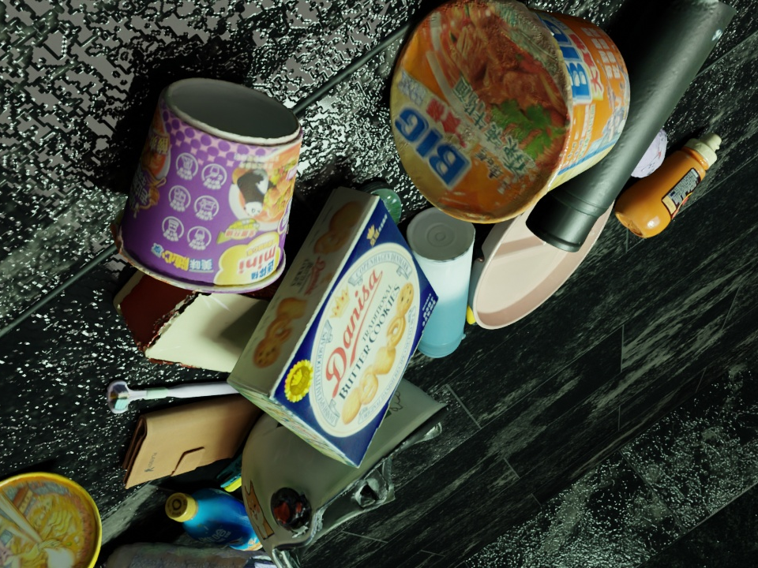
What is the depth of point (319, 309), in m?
0.59
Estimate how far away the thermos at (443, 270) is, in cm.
76.4
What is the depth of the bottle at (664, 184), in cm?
89.3
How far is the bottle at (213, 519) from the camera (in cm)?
90.7
